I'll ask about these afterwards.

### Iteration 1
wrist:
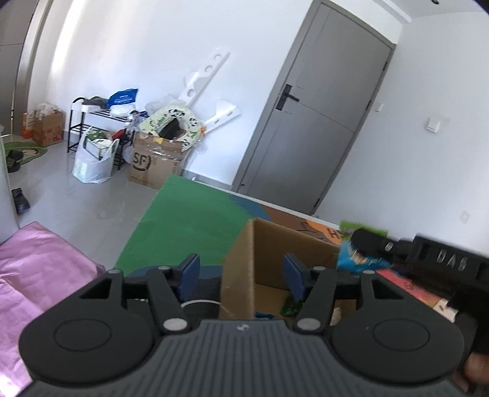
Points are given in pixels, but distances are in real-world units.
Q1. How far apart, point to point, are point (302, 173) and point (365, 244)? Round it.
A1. About 1.9 m.

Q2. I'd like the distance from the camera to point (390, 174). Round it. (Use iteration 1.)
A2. About 1.3 m.


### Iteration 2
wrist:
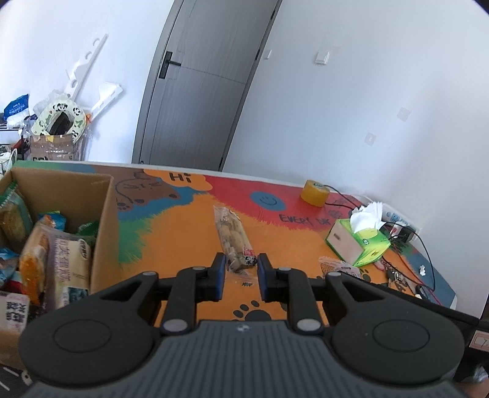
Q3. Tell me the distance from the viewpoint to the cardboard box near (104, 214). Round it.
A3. About 0.2 m.


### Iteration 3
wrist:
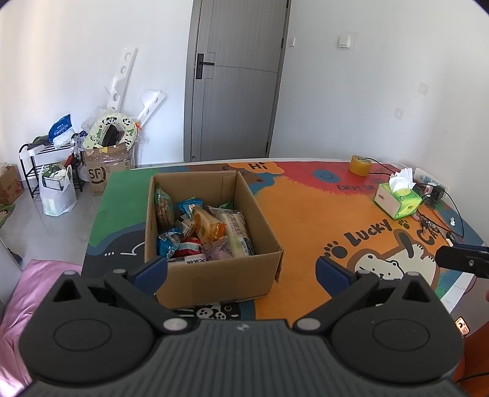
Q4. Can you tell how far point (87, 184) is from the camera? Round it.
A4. About 1.7 m.

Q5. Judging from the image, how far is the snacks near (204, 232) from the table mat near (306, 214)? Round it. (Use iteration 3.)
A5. About 0.3 m.

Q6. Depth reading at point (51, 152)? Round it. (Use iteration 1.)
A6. About 1.5 m.

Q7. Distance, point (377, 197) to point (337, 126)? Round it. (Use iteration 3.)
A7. About 0.9 m.

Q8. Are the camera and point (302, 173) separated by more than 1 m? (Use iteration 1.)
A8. Yes.

